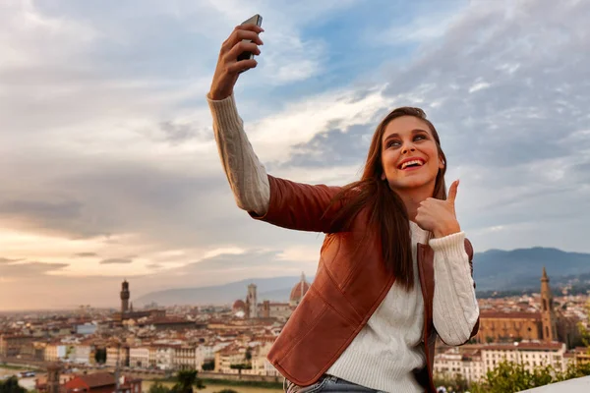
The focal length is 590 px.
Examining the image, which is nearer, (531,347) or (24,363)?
(531,347)

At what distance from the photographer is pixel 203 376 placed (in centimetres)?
3616

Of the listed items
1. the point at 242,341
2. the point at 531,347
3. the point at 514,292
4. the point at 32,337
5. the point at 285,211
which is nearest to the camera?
the point at 285,211

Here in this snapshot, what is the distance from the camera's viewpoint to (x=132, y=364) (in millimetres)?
39500

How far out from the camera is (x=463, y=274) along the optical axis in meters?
1.08

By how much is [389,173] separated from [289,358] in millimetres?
431

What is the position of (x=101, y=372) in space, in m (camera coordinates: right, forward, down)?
(-10.87, 33.16, 9.93)

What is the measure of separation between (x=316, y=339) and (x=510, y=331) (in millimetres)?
40976

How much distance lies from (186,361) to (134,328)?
50.2ft

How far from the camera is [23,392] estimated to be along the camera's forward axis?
32.8 metres

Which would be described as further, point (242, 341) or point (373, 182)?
point (242, 341)

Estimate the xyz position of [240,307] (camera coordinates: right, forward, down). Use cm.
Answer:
(-563, 6084, 1142)

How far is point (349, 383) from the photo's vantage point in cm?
104

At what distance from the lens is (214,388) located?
113ft

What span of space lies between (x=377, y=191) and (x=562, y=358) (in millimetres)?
32557

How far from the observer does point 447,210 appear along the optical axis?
44.1 inches

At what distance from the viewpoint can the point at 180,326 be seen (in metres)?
53.1

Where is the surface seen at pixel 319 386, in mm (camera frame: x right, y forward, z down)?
(42, 1030, 333)

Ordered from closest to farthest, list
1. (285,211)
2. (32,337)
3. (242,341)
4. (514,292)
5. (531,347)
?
(285,211)
(531,347)
(242,341)
(32,337)
(514,292)

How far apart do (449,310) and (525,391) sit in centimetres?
46

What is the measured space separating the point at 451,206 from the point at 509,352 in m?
33.7

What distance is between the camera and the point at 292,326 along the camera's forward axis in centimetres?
109

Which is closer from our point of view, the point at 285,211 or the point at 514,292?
the point at 285,211
